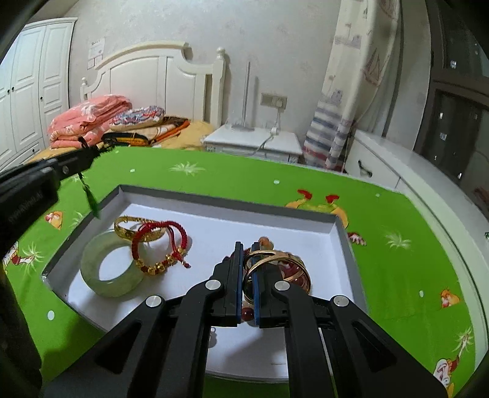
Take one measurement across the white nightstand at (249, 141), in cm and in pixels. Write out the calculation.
Physical size ≈ 52.5 cm
Edges: (208, 135), (301, 149)
Apparent size = √((301 - 208)² + (149 - 135)²) = 94 px
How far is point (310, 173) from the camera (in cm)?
36.3
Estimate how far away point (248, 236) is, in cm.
21.1
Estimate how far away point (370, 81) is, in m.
0.53
